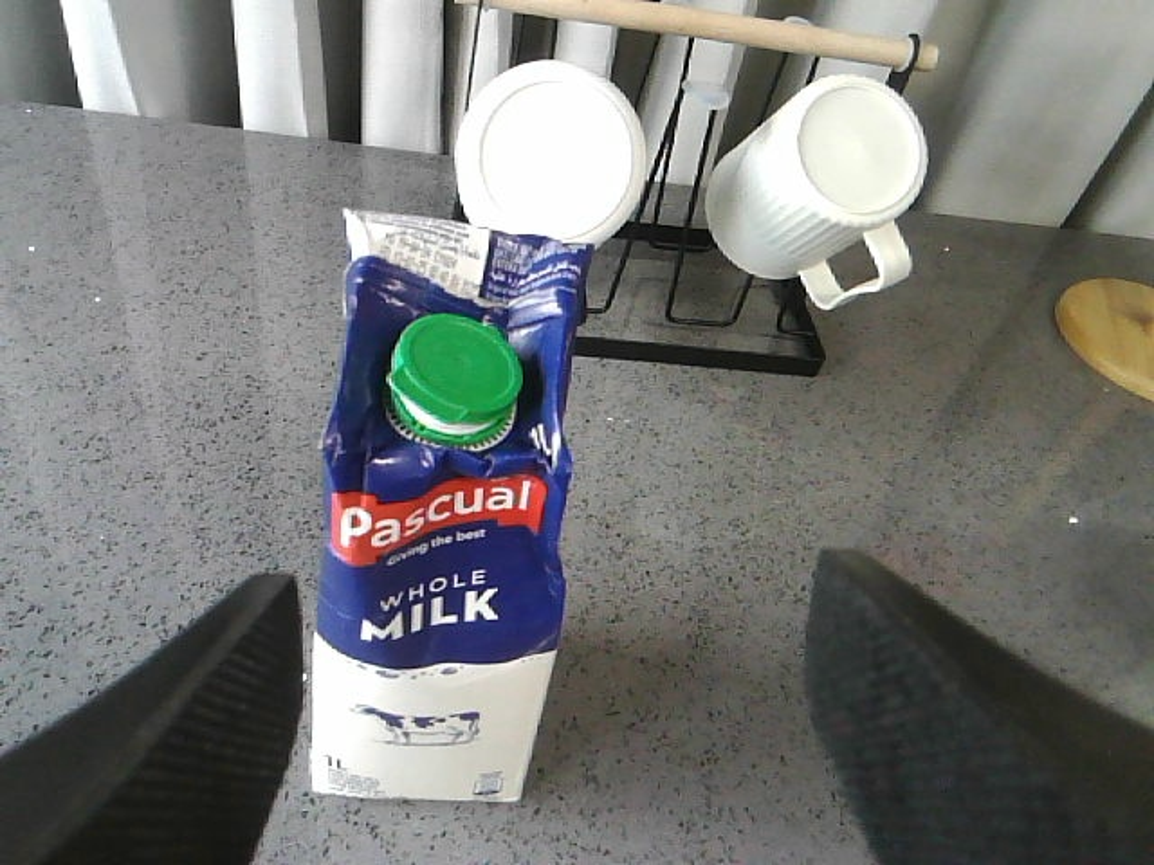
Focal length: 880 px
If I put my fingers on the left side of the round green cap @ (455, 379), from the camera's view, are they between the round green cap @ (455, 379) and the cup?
no
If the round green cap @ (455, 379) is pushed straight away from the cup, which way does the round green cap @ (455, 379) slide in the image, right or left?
left
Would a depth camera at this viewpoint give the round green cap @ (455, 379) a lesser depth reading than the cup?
yes
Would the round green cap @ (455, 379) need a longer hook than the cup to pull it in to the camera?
no
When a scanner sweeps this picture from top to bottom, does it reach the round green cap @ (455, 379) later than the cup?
yes
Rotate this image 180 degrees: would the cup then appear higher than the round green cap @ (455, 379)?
no
